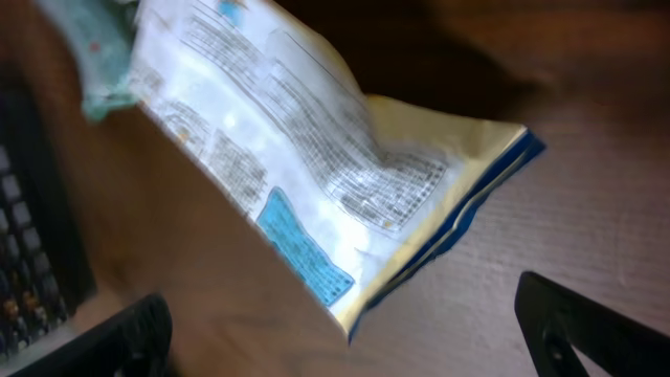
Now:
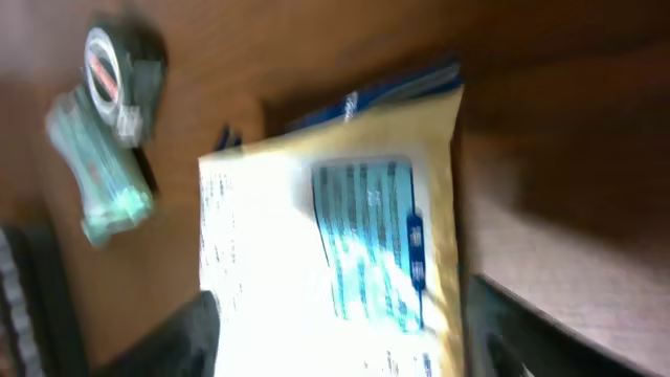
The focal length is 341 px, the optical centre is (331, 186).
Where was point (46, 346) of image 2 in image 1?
[40, 213]
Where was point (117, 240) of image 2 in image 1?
[114, 122]
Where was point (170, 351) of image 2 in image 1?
on the gripper
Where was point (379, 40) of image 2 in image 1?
out of view
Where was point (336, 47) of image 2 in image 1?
out of view
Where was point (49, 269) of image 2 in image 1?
[35, 143]
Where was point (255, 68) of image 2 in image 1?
out of view
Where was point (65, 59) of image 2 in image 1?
out of view
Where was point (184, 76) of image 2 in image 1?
out of view
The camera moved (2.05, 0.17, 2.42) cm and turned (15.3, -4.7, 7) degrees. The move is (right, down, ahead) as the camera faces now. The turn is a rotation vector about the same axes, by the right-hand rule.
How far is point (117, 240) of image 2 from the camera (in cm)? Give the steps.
Match in image 1: (114, 122)
Lens distortion: small
With the camera's turn undone = (114, 122) rotated by (-15.3, 4.7, -7) degrees = (152, 238)
Parallax in x = 152 - 117 = 35 px
Pixels from centre = 152 - 331 = -179 px
Depth = (focal length * move right - pixels from centre * move ahead) / parallax = (341 * 2.05 - (-179) * 2.42) / 35 = (699.05 - (-433.18)) / 35 = 1132.23 / 35 = 32.3 cm
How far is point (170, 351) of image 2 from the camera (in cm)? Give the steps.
Match in image 1: it moves with the camera, so can't triangulate
Depth by eye: about 6.3 cm
